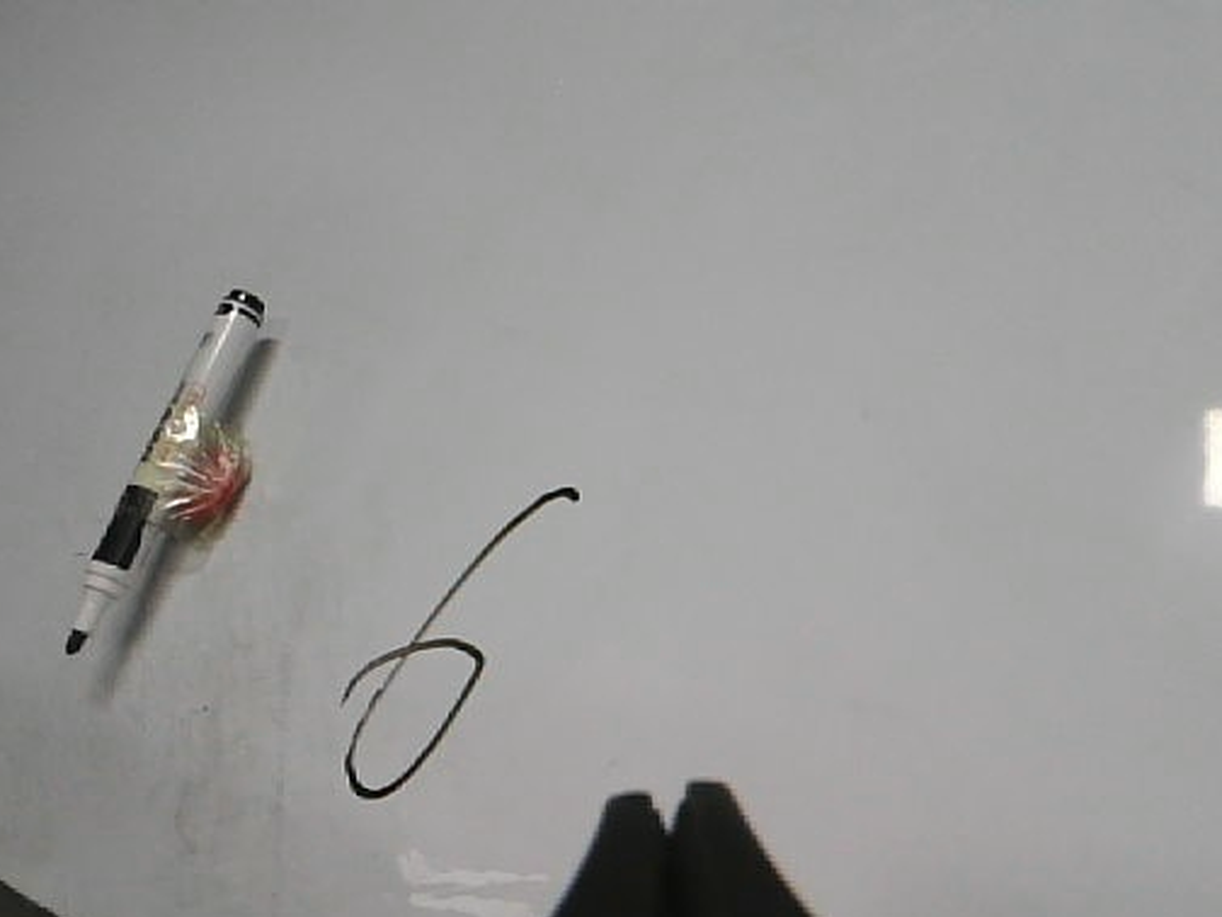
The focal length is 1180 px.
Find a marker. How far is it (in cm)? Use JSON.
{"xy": [129, 539], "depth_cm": 40.1}
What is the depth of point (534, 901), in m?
0.296
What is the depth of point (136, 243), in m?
0.543
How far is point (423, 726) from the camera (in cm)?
33.7
